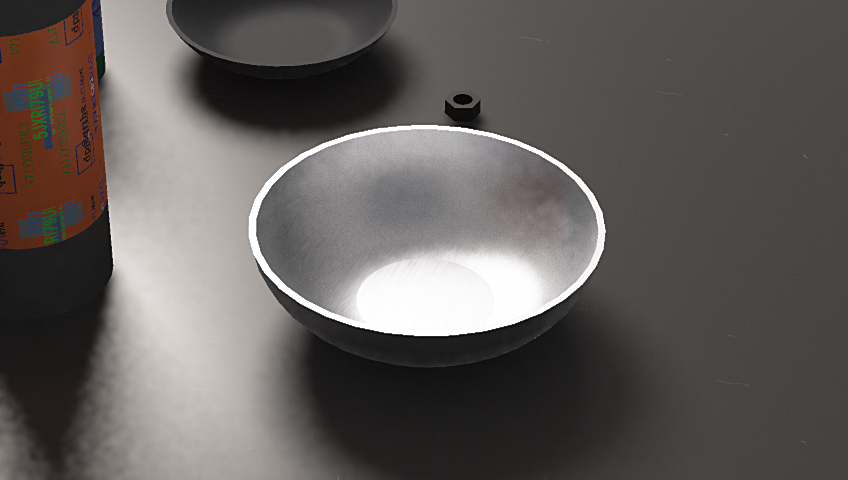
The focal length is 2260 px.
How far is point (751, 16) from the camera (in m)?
1.255
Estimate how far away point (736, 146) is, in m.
1.151
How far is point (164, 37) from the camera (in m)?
1.228
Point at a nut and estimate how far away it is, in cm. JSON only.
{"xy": [462, 106], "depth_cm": 116.2}
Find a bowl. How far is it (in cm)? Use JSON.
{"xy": [426, 243], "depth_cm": 107.2}
